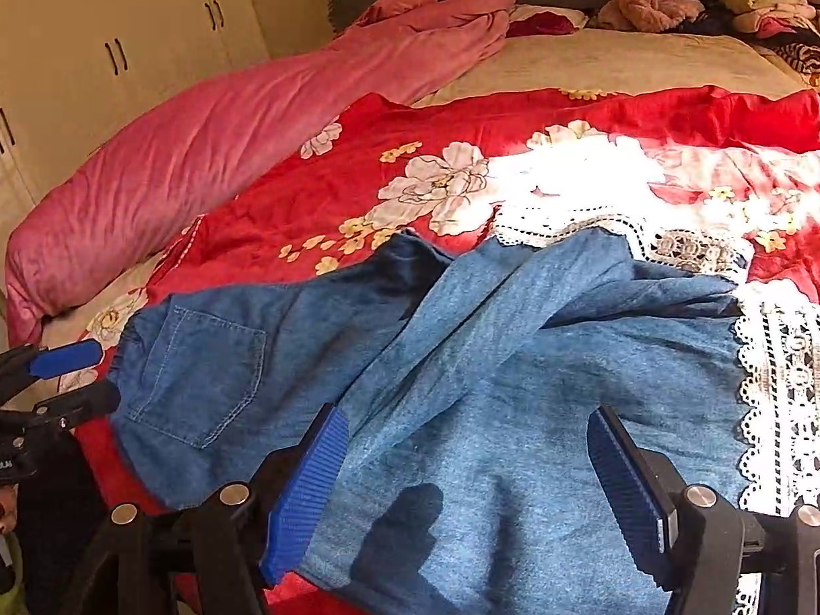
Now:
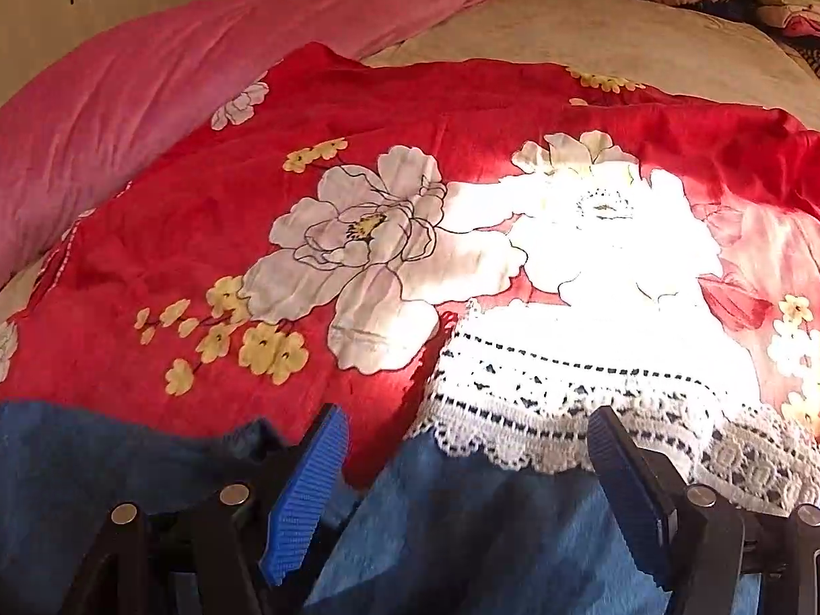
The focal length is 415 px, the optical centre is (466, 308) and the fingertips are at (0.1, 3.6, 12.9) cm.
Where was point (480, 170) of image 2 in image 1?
[507, 150]
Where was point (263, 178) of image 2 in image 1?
[366, 167]
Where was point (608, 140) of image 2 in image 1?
[587, 124]
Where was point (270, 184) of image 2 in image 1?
[372, 170]
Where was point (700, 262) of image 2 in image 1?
[650, 177]
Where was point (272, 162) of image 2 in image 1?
[370, 159]
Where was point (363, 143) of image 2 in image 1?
[431, 143]
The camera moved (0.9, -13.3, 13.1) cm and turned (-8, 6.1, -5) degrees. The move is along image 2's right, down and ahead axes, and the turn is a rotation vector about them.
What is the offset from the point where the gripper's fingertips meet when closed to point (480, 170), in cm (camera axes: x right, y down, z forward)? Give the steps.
In image 1: (507, 150)
Lens distortion: too large to triangulate
Estimated depth ~ 26.8 cm
Right of the camera ~ 0.9 cm
Down from the camera ~ -9.2 cm
From the fingertips = (right, down, depth) - fingertips = (0.9, -9.2, 26.8) - (0.1, 3.6, 12.9) = (0.8, -12.8, 13.9) cm
Between the fingers? no
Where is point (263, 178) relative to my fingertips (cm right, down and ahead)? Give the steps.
In image 1: (366, 167)
Lens distortion: significant, but it mostly cancels in the depth
With the camera's turn undone = (366, 167) rotated by (8, -6.1, 5) degrees = (327, 82)
Shift in y = 82 - 178 = -96 px
Pixels from centre = 82 - 308 = -226 px
Depth = (focal length * move down - pixels from centre * move ahead) / shift = (415 * (-13.3) - (-226) * 13.1) / (-96) = (-5519.5 - (-2960.6)) / (-96) = -2558.9 / (-96) = 26.7 cm
Right of the camera ~ -14.9 cm
Down from the camera ~ -9.5 cm
From the fingertips = (right, down, depth) - fingertips = (-14.9, -9.5, 26.7) - (0.1, 3.6, 12.9) = (-15.0, -13.1, 13.8) cm
Between the fingers? no
